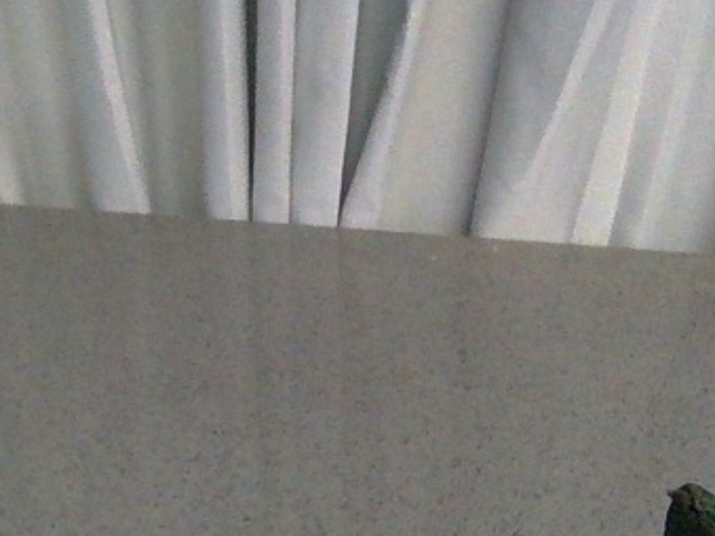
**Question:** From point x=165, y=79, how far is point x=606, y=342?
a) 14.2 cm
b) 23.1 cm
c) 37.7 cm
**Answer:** c

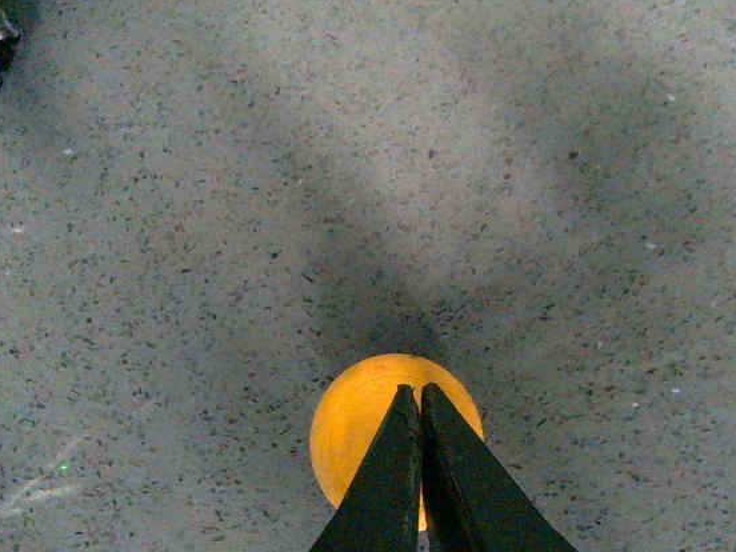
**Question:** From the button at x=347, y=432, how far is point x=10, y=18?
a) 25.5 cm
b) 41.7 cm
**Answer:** a

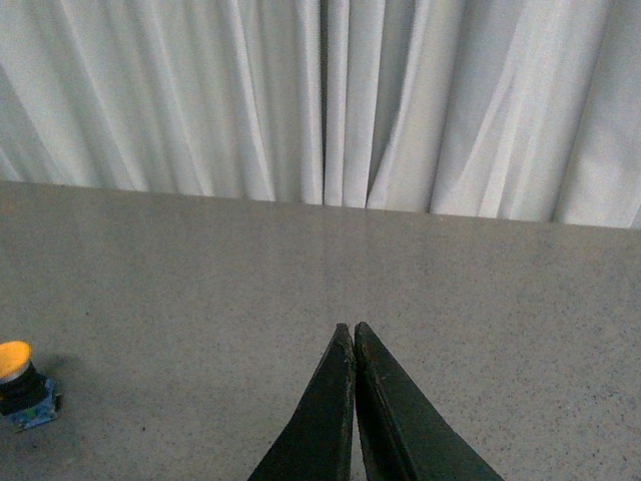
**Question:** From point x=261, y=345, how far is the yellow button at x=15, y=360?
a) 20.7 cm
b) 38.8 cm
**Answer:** a

